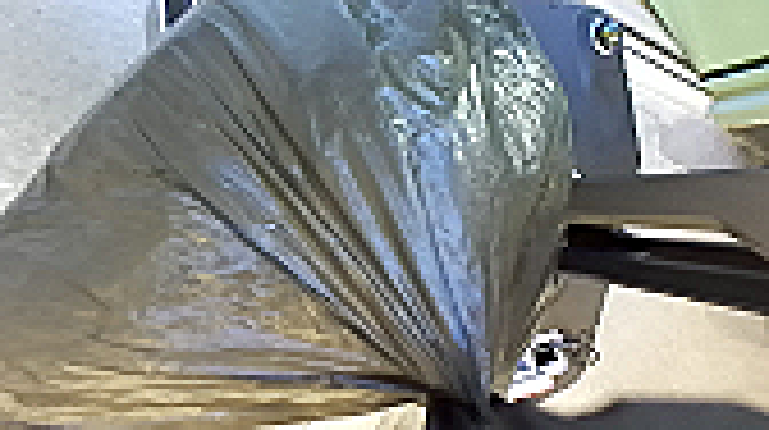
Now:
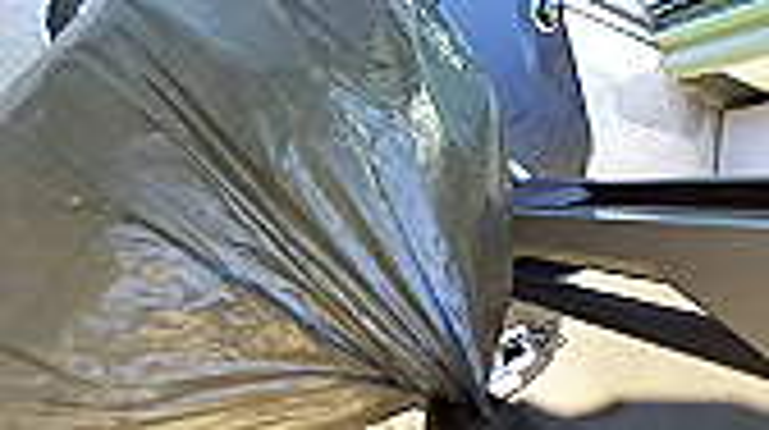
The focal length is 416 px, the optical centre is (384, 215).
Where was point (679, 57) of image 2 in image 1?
[730, 105]
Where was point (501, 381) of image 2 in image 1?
[530, 381]
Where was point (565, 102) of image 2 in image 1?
[616, 123]
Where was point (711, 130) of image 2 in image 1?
hidden
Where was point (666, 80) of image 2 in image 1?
[715, 126]
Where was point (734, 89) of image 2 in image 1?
out of view
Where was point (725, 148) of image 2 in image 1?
out of view
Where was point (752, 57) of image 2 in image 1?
out of view
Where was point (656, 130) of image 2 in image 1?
hidden
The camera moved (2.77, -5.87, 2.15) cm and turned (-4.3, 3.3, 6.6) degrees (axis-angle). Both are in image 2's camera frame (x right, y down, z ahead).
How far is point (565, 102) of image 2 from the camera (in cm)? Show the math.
In image 1: (616, 123)
Lens distortion: small
With the camera's turn undone = (616, 123) rotated by (4.3, -3.3, -6.6) degrees = (577, 68)
Parallax in y = 68 - 102 = -34 px
Pixels from centre = 68 - 215 = -147 px
Depth = (focal length · move down - pixels from centre · move ahead) / parallax = (416 · (-5.87) - (-147) · 2.15) / (-34) = (-2441.92 - (-316.05)) / (-34) = -2125.87 / (-34) = 62.5 cm
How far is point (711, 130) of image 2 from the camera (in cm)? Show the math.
In image 1: hidden, so can't triangulate
Depth ≈ 134.9 cm
